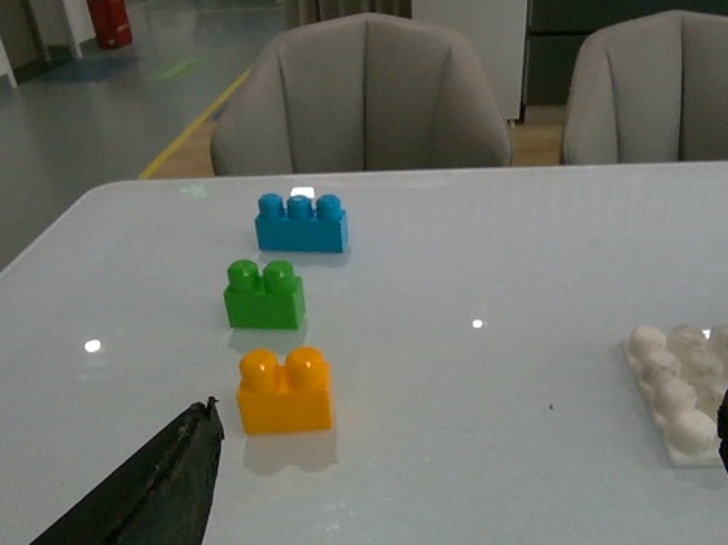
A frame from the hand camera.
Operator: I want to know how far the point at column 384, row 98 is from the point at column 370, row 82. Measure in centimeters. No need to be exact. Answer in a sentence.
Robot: The straight-line distance between the point at column 384, row 98 and the point at column 370, row 82 is 4 centimeters.
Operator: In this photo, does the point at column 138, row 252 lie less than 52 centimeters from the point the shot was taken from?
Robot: No.
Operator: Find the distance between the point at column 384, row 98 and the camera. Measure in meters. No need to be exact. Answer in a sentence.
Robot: The z-distance from the camera to the point at column 384, row 98 is 1.04 meters.
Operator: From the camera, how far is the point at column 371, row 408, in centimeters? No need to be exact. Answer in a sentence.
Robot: The point at column 371, row 408 lies at roughly 47 centimeters from the camera.
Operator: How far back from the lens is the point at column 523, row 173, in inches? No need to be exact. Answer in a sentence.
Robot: Looking through the camera, the point at column 523, row 173 is about 33 inches away.
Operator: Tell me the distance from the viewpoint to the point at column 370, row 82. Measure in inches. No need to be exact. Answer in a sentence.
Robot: Measured from the camera, the point at column 370, row 82 is 41 inches away.
